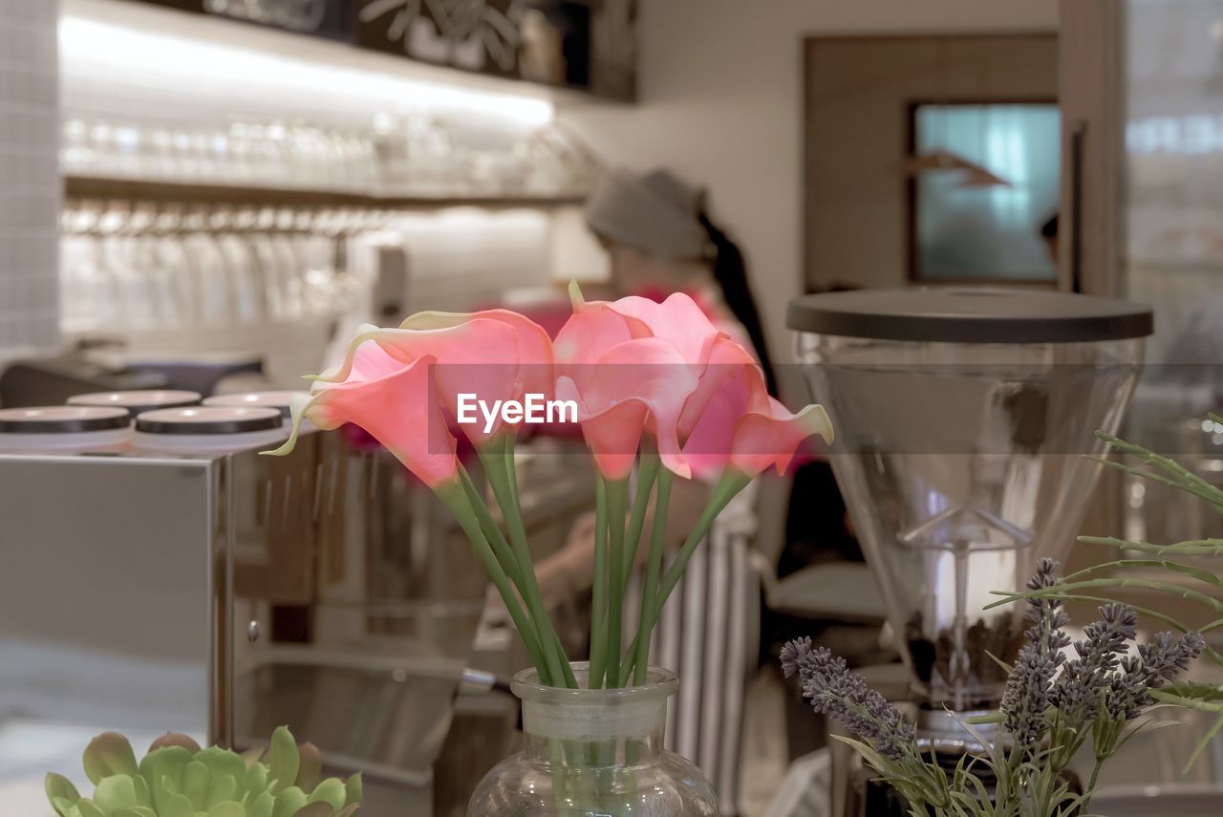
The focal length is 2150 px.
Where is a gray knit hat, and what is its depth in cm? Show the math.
Position in the image: (649, 213)
Edges: (590, 195), (707, 235)
Size in pixels = √((707 - 590)² + (235 - 195)²) = 124 px
True size ≈ 18.5 cm
Distance from the camera = focal length × true size / size in pixels = 2150 × 18.5 / 124 = 320.8 cm
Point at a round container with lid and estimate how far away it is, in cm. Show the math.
Position in the image: (208, 429)
Edges: (136, 432), (284, 427)
Size in pixels = √((284 - 136)² + (432 - 427)²) = 148 px
True size ≈ 8.5 cm
Distance from the camera = focal length × true size / size in pixels = 2150 × 8.5 / 148 = 123.5 cm
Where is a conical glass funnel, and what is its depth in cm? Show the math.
Position in the image: (965, 453)
Edges: (943, 706), (979, 291)
Size in pixels = √((979 - 943)² + (706 - 291)²) = 417 px
True size ≈ 23.9 cm
Distance from the camera = focal length × true size / size in pixels = 2150 × 23.9 / 417 = 123.2 cm
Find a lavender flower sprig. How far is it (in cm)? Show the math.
Position in the image: (1036, 662)
Edges: (1024, 745), (1053, 562)
Size in pixels = √((1053 - 1024)² + (745 - 562)²) = 185 px
True size ≈ 8.2 cm
Distance from the camera = focal length × true size / size in pixels = 2150 × 8.2 / 185 = 95.3 cm
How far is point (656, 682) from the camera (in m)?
1.02
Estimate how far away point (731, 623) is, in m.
3.02
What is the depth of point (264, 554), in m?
1.26
